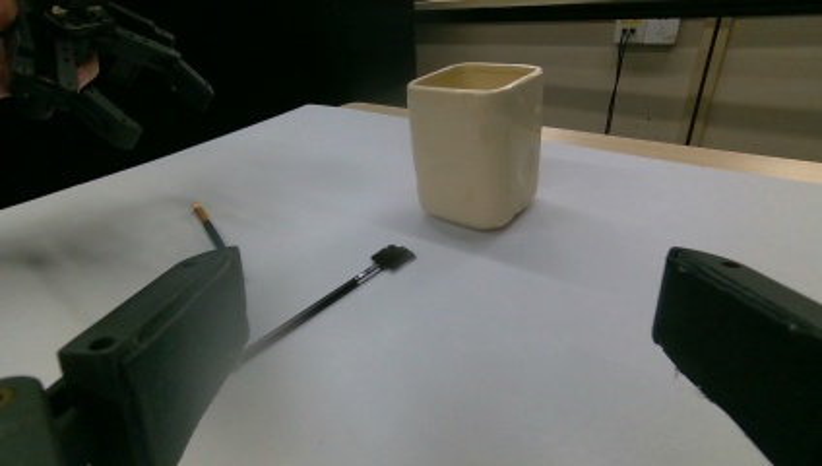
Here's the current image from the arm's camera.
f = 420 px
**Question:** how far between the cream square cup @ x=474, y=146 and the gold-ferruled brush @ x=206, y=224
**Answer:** 25.2 centimetres

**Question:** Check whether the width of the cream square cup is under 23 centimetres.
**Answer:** yes

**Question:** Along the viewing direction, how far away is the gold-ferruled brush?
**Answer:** 38.1 centimetres

